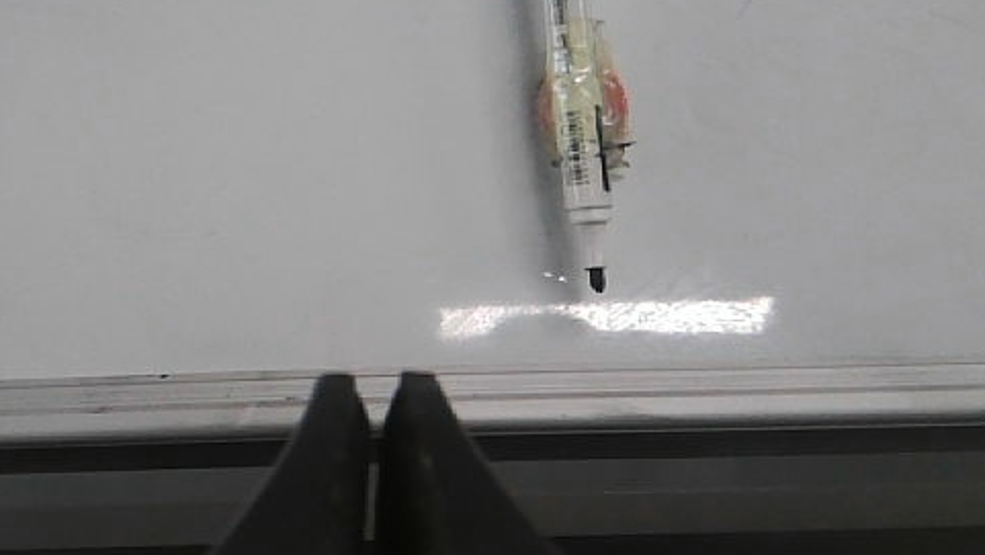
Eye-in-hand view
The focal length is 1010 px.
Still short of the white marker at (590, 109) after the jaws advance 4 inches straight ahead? yes
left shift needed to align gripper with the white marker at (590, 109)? no
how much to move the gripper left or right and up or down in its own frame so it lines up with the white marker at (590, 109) 2.8 inches right; 1.0 inches down
